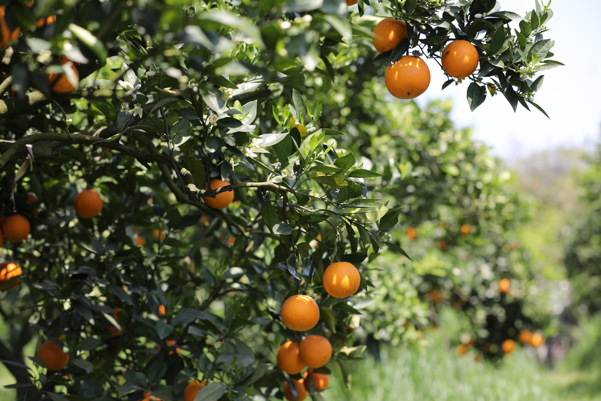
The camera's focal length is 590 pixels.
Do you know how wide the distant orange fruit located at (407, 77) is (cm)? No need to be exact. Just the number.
7
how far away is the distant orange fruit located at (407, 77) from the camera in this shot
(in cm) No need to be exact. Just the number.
95
